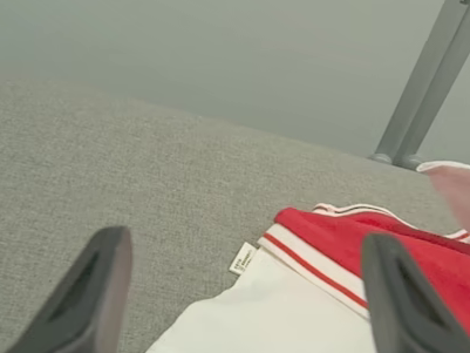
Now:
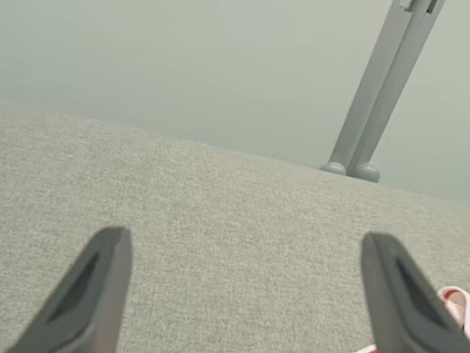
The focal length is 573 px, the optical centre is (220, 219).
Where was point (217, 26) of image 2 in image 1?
[271, 14]
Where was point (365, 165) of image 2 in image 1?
[411, 157]
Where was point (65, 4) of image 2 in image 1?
out of view
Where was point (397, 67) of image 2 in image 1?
[450, 59]
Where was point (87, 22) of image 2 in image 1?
[143, 8]
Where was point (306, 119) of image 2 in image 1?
[355, 108]
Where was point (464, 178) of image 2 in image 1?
out of view
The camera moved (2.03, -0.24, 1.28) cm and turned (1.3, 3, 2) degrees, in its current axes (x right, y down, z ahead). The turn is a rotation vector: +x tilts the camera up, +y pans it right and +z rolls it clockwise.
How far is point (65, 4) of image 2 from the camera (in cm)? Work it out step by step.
Same point in image 1: out of view, so can't triangulate
Estimated depth ≈ 67.7 cm
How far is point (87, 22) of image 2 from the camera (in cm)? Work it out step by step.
Same point in image 1: (143, 8)
Lens distortion: small
Without the rotation = (143, 8) rotated by (-1.3, -3, -2) degrees = (106, 24)
Parallax in x = 106 − 87 = 19 px
Pixels from centre = 106 − 220 = -114 px
Depth = (focal length × move right − pixels from centre × move ahead) ÷ parallax = (573 × 2.03 − (-114) × 1.28) ÷ 19 = (1163.19 − (-145.92)) ÷ 19 = 1309.11 ÷ 19 = 68.9 cm
